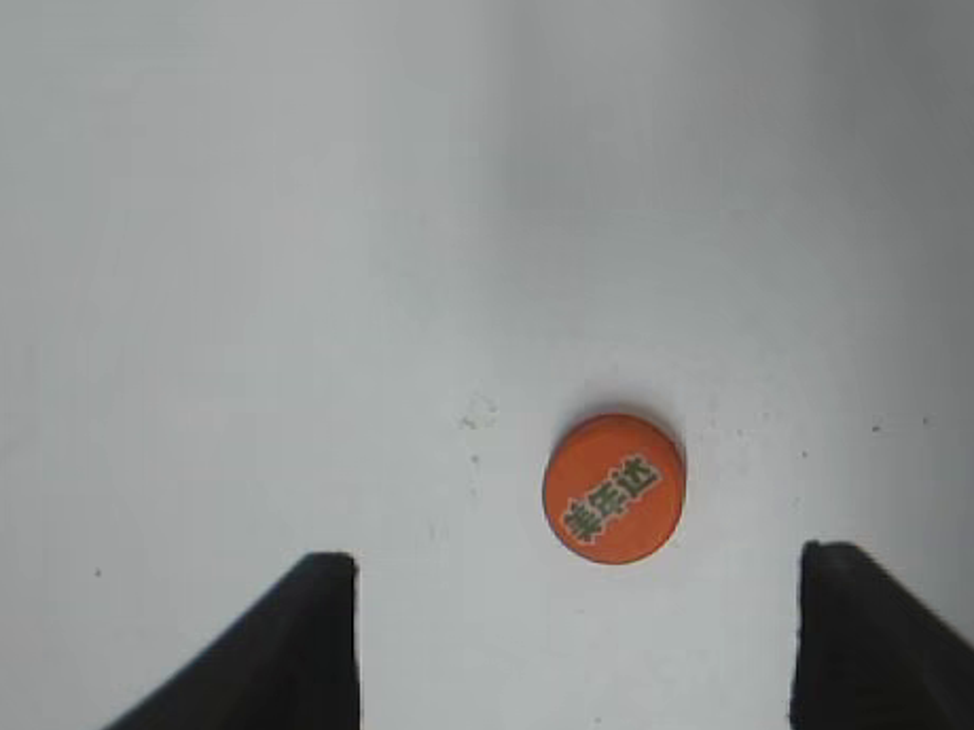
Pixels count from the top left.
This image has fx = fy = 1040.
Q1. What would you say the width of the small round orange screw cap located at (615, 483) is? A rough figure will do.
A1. 0.03 m.

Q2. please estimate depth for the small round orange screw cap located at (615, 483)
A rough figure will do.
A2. 0.19 m.

